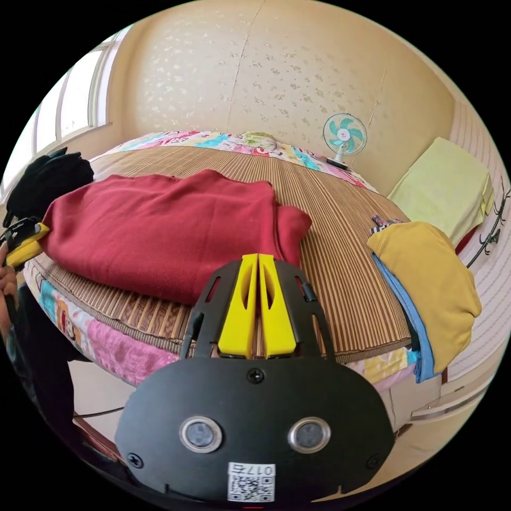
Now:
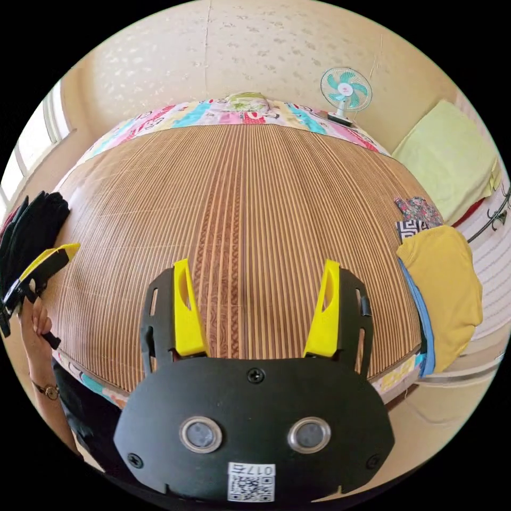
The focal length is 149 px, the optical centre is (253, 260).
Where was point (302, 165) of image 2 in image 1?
[288, 183]
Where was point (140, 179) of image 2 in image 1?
[160, 171]
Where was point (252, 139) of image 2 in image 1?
[253, 164]
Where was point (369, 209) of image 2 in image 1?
[343, 218]
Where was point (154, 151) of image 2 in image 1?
[175, 158]
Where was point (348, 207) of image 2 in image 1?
[322, 212]
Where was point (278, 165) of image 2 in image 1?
[268, 180]
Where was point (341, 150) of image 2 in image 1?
[329, 182]
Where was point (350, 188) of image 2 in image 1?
[328, 203]
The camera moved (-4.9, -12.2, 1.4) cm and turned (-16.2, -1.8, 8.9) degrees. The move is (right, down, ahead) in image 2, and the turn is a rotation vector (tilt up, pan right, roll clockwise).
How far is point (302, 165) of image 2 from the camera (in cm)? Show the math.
Match in image 1: (288, 183)
Lens distortion: too large to triangulate
Estimated depth ≈ 32.6 cm
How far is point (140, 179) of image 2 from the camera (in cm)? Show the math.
Match in image 1: (160, 171)
Lens distortion: too large to triangulate
Estimated depth ≈ 27.4 cm
